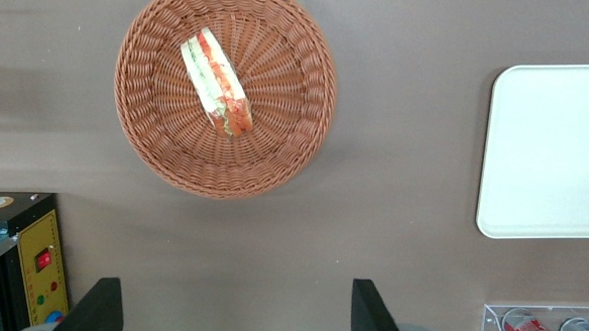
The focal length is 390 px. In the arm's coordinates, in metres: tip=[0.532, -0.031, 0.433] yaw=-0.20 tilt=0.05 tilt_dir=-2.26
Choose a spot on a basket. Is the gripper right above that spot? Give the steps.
Basket: pixel (287, 129)
Where the gripper would land: (266, 134)
Offset right in the image ≈ 0.032 m
Offset up in the image ≈ 0.008 m
Image right, in the arm's axes = (cos(yaw), sin(yaw)) = (cos(-0.20), sin(-0.20)) = (0.980, -0.199)
Image up, in the arm's axes = (-sin(yaw), cos(yaw)) = (0.199, 0.980)
Move = offset right × image right + offset up × image up = 0.032 × (0.980, -0.199) + 0.008 × (0.199, 0.980) = (0.033, 0.001) m
Target = tip + move = (0.532, -0.031) + (0.033, 0.001) = (0.565, -0.030) m
Distance to move = √(0.033² + 0.001²) = 0.033 m
Lined up (within 0.02 m)? 0.033 ≥ 0.02, so no
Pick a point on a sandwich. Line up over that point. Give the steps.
Sandwich: pixel (216, 83)
Where the gripper would land: (266, 134)
Offset right in the image ≈ -0.055 m
Offset up in the image ≈ 0.077 m
Image right, in the arm's axes = (cos(yaw), sin(yaw)) = (cos(-0.20), sin(-0.20)) = (0.980, -0.199)
Image up, in the arm's axes = (-sin(yaw), cos(yaw)) = (0.199, 0.980)
Move = offset right × image right + offset up × image up = -0.055 × (0.980, -0.199) + 0.077 × (0.199, 0.980) = (-0.039, 0.086) m
Target = tip + move = (0.532, -0.031) + (-0.039, 0.086) = (0.493, 0.055) m
Distance to move = √((-0.039)² + 0.086²) = 0.094 m
Already lined up (within 0.02 m)? 0.094 ≥ 0.02, so no
